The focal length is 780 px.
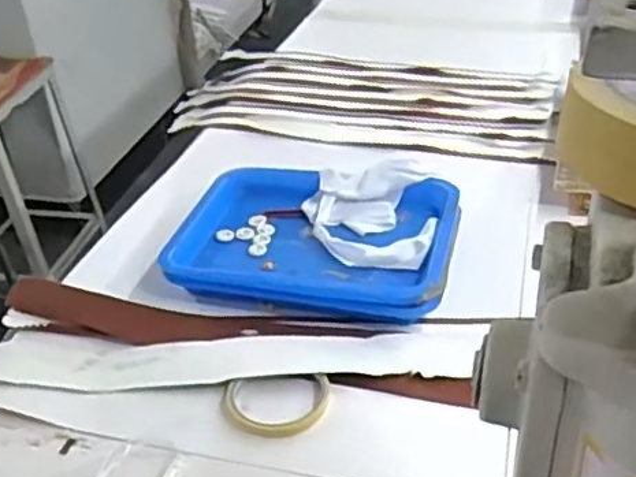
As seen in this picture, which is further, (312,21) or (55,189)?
(55,189)

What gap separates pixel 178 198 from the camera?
921 millimetres

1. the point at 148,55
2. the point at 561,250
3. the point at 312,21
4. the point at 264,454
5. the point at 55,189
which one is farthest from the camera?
the point at 148,55

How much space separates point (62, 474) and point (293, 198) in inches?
15.97

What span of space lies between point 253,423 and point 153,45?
6.001 ft

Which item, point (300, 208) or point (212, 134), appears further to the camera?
point (212, 134)

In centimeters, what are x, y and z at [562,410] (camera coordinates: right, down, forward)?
(7.9, 5.6, 25.1)

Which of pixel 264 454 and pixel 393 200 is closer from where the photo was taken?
pixel 264 454

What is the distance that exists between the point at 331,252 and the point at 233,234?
117 millimetres

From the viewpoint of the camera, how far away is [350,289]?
74.7 centimetres

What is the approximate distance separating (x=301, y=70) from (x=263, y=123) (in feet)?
0.576

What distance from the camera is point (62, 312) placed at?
0.737 meters

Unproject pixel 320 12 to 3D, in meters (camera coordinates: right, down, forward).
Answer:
(0.005, -0.434, 1.497)

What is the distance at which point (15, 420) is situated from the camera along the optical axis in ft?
2.117

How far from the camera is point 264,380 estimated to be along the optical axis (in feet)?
2.215

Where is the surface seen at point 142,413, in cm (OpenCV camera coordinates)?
(-14.8, 14.8, 65.5)

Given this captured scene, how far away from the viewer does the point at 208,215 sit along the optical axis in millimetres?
847

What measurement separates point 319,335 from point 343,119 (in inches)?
18.38

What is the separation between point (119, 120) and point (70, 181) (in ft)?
0.878

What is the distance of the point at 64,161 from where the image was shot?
6.373 feet

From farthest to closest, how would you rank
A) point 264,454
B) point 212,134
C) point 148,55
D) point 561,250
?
point 148,55 > point 212,134 > point 264,454 > point 561,250

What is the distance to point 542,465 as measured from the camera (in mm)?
266

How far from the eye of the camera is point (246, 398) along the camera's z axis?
0.663 meters
